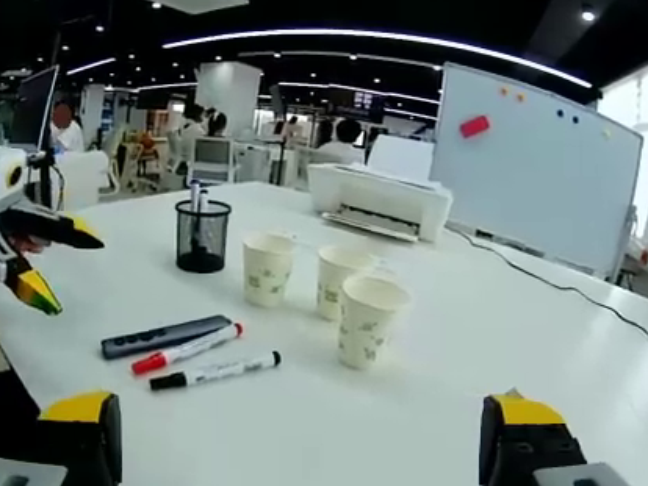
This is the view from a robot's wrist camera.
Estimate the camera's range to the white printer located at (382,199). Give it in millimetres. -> ~908mm
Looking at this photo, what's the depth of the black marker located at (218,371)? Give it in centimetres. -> ~28.7cm
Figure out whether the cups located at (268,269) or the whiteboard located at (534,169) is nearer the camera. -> The cups
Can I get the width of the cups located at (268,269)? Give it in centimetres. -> ~6.1cm
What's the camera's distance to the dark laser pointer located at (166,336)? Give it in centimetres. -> ~31.7cm
